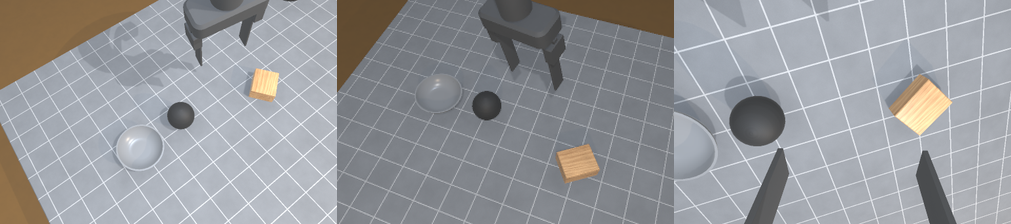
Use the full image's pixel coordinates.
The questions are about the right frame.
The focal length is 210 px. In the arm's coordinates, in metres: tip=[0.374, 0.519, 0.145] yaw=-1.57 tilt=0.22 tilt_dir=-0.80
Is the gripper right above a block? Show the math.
Block: at (920, 104)
Where the gripper would land: (834, 84)
Gap right in the picture ≈ 0.109 m
Gap up in the picture ≈ -0.021 m
Picture right, in the arm's axes = (cos(yaw), sin(yaw)) = (cos(-1.57), sin(-1.57)) = (0.001, -1.000)
Picture up, in the arm's axes = (-sin(yaw), cos(yaw)) = (1.000, 0.001)
Move = gap right · picture right + gap up · picture up = 0.109 · (0.001, -1.000) + (-0.021) · (1.000, 0.001) = (-0.021, -0.109) m
Goal = tip + move = (0.374, 0.519) + (-0.021, -0.109) = (0.353, 0.410) m
Length of the move = √((-0.021)² + (-0.109)²) = 0.111 m
Lined up (within 0.02 m)? 0.111 ≥ 0.02, so no
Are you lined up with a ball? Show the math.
Ball: at (757, 121)
Where the gripper would land: (834, 84)
Gap right in the picture ≈ -0.084 m
Gap up in the picture ≈ -0.020 m
Picture right, in the arm's axes = (cos(yaw), sin(yaw)) = (cos(-1.57), sin(-1.57)) = (0.001, -1.000)
Picture up, in the arm's axes = (-sin(yaw), cos(yaw)) = (1.000, 0.001)
Move = gap right · picture right + gap up · picture up = -0.084 · (0.001, -1.000) + (-0.020) · (1.000, 0.001) = (-0.020, 0.084) m
Goal = tip + move = (0.374, 0.519) + (-0.020, 0.084) = (0.354, 0.603) m
Length of the move = √((-0.020)² + 0.084²) = 0.086 m
Lined up (within 0.02 m)? 0.086 ≥ 0.02, so no
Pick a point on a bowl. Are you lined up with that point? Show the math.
Bowl: at (680, 146)
Where the gripper would land: (834, 84)
Gap right in the picture ≈ -0.198 m
Gap up in the picture ≈ -0.074 m
Picture right, in the arm's axes = (cos(yaw), sin(yaw)) = (cos(-1.57), sin(-1.57)) = (0.001, -1.000)
Picture up, in the arm's axes = (-sin(yaw), cos(yaw)) = (1.000, 0.001)
Move = gap right · picture right + gap up · picture up = -0.198 · (0.001, -1.000) + (-0.074) · (1.000, 0.001) = (-0.074, 0.198) m
Goal = tip + move = (0.374, 0.519) + (-0.074, 0.198) = (0.300, 0.717) m
Length of the move = √((-0.074)² + 0.198²) = 0.211 m
Lined up (within 0.02 m)? 0.211 ≥ 0.02, so no
